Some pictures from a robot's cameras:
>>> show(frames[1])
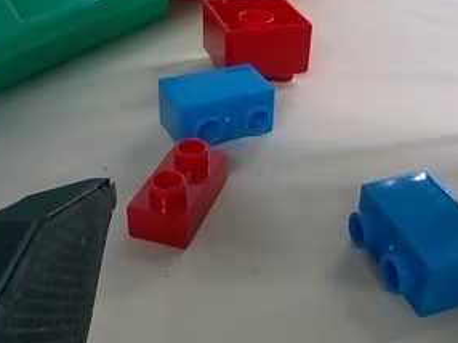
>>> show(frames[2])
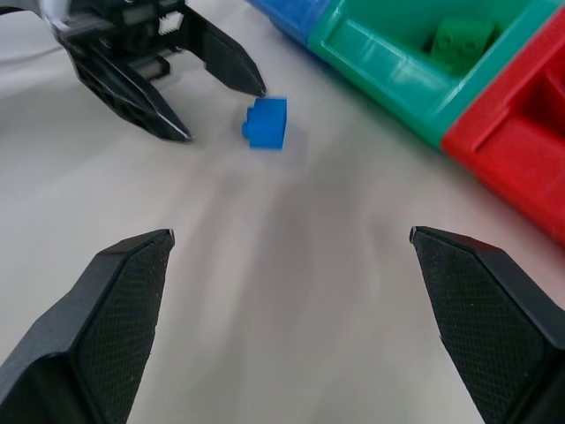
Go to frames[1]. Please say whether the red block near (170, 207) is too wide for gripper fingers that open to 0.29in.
Yes.
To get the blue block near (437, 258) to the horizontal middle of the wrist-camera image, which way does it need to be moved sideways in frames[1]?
Left.
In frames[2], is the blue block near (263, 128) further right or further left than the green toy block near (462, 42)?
Left.
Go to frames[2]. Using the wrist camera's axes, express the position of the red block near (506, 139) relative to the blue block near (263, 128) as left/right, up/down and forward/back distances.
Right by 4.3in, then down by 0.6in, then back by 1.8in.
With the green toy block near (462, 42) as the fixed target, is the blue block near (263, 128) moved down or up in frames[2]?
Up.
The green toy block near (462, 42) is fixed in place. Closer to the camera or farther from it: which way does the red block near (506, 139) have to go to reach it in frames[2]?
Farther.
